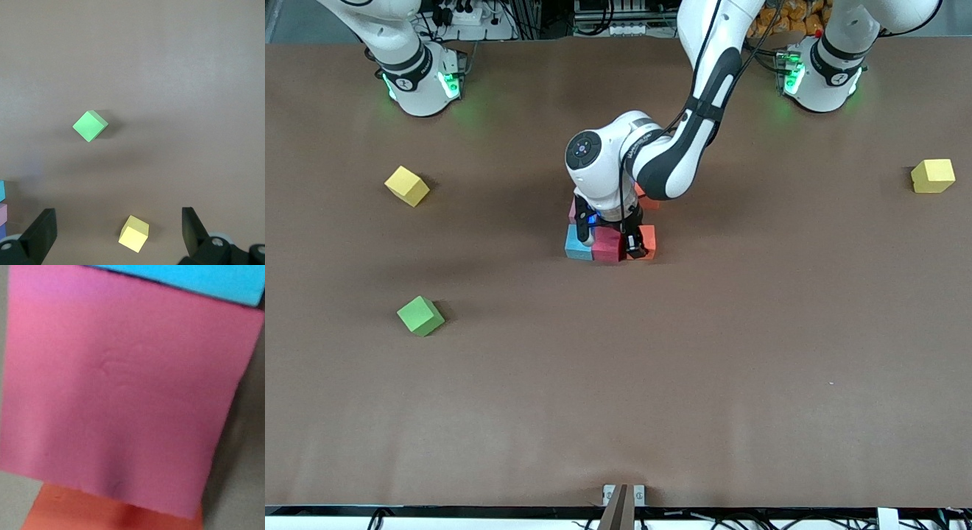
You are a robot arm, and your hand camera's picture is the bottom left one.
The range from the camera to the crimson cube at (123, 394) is 3.7 in.
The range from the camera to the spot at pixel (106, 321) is 3.5 in.
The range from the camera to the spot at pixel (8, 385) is 3.8 in.
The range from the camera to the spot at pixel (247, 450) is 6.2 in.
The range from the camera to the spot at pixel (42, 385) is 3.8 in.
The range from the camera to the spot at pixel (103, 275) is 3.4 in.
